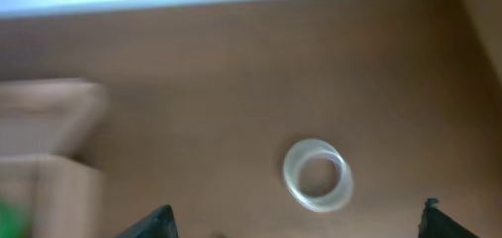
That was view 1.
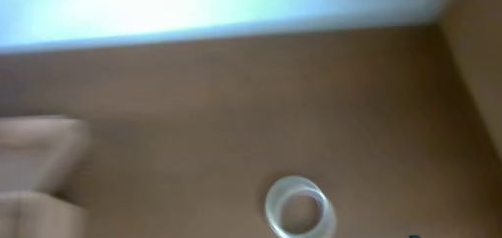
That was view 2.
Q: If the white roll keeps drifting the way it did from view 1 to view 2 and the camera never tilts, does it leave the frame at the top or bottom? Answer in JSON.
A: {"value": "bottom"}
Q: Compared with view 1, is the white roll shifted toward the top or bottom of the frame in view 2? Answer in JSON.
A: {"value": "bottom"}
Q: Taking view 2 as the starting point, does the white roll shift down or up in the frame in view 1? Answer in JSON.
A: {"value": "up"}
